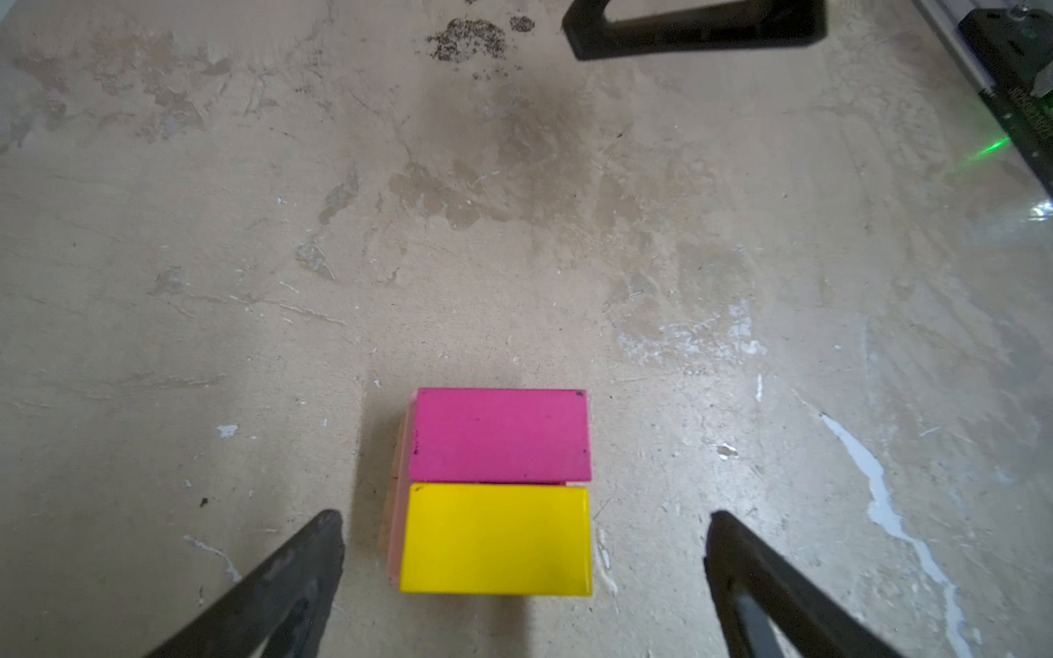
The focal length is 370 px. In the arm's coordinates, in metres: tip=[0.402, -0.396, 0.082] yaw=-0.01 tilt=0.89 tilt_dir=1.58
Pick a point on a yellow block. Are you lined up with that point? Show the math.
Yellow block: at (491, 538)
Spot straight below the gripper: (522, 531)
Gap right in the image ~ -0.009 m
Gap up in the image ~ -0.001 m
Image right, in the arm's axes = (cos(yaw), sin(yaw)) = (cos(-0.01), sin(-0.01)) = (1.000, -0.010)
Image up, in the arm's axes = (-sin(yaw), cos(yaw)) = (0.010, 1.000)
Move = gap right * image right + gap up * image up = -0.009 * (1.000, -0.010) + (-0.001) * (0.010, 1.000) = (-0.009, -0.001) m
Goal = tip + move = (0.402, -0.396) + (-0.009, -0.001) = (0.393, -0.397) m
Distance to move = sqrt((-0.009)**2 + (-0.001)**2) = 0.009 m
Lined up (within 0.02 m)? 0.009 < 0.02, so yes
